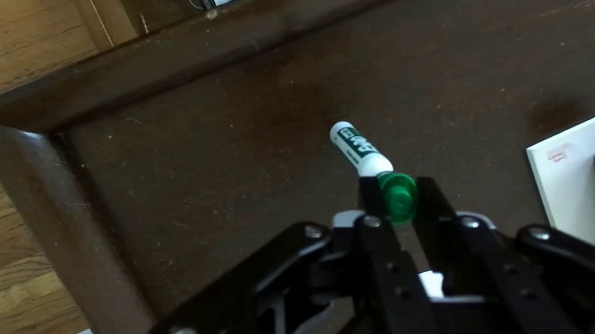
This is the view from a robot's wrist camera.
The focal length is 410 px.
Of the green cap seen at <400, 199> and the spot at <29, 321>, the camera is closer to the green cap seen at <400, 199>.
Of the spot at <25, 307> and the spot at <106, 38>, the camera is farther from the spot at <25, 307>.
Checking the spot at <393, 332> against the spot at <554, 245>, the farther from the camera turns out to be the spot at <554, 245>.
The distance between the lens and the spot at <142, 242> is 12 inches.
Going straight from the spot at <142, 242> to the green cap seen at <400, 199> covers 9 inches.
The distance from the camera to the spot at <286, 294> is 4 inches.
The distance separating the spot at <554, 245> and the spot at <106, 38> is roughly 12 inches.
